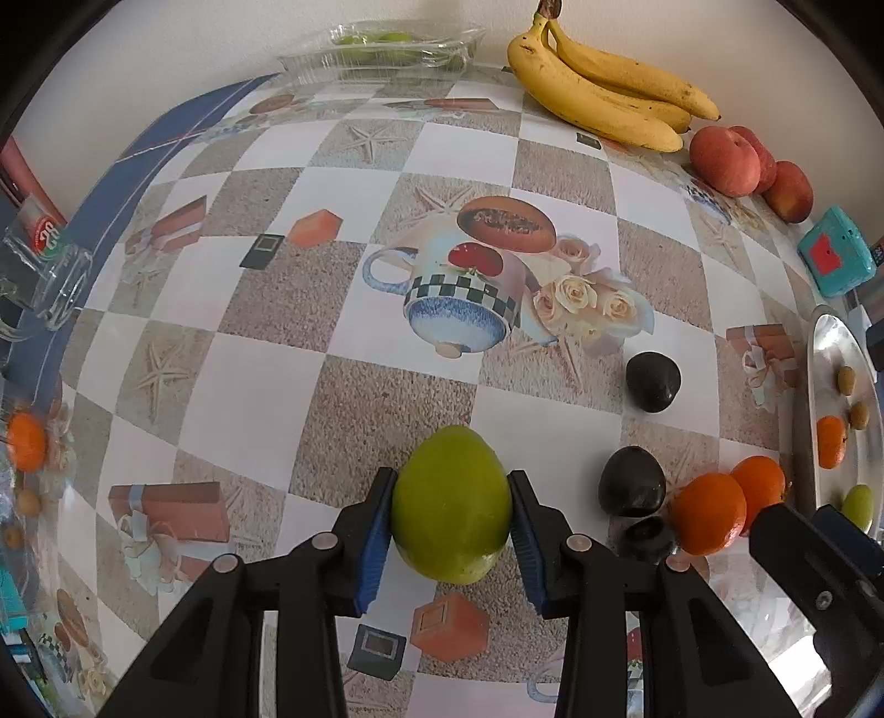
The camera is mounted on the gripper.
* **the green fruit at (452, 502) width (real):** 3.6 centimetres
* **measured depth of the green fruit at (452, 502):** 9.2 centimetres
